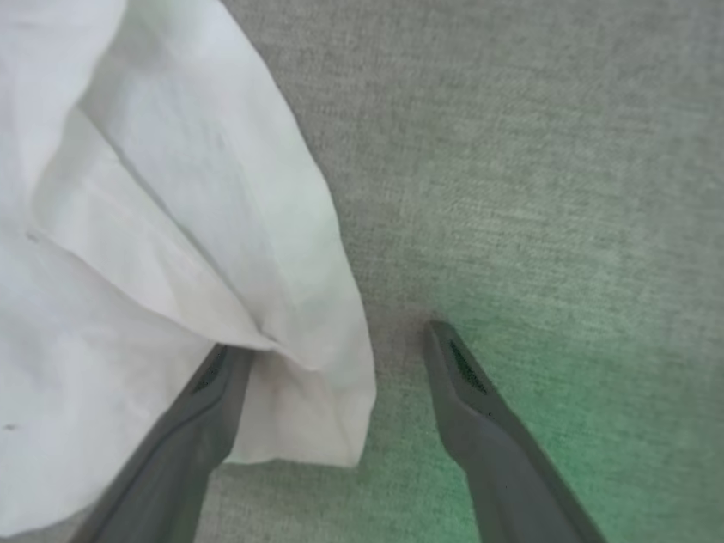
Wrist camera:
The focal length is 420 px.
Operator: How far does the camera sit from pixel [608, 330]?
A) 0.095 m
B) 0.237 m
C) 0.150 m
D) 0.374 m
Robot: A
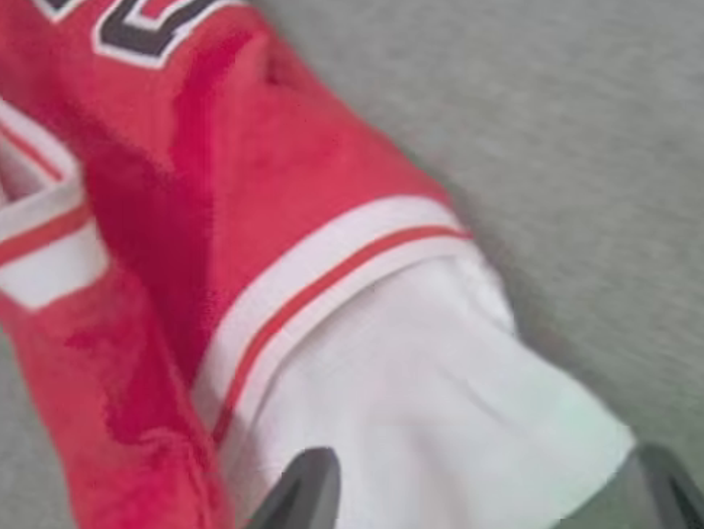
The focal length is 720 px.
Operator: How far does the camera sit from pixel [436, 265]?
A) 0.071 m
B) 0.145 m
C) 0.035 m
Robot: B
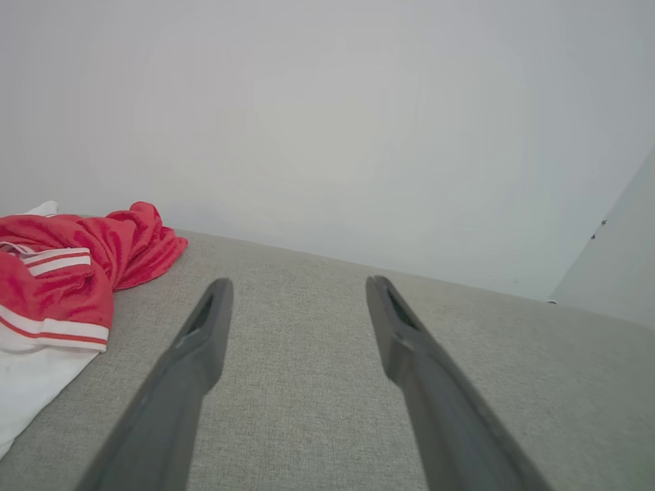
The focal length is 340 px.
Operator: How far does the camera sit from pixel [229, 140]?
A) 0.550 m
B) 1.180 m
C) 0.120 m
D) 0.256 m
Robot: A
